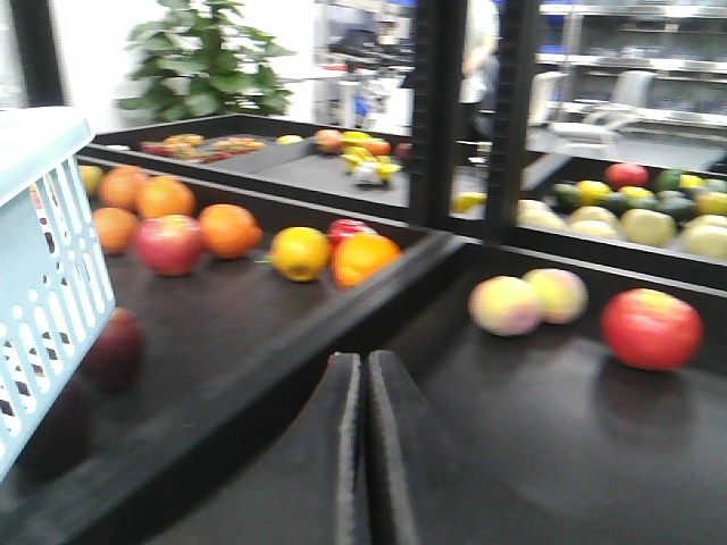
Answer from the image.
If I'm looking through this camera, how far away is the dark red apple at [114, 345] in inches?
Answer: 21.8 inches
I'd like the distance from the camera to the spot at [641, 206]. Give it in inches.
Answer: 46.7 inches
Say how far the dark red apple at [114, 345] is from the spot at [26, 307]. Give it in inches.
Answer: 9.9 inches
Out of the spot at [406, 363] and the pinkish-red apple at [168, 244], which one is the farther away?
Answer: the pinkish-red apple at [168, 244]
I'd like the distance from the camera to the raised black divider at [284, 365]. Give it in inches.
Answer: 20.7 inches
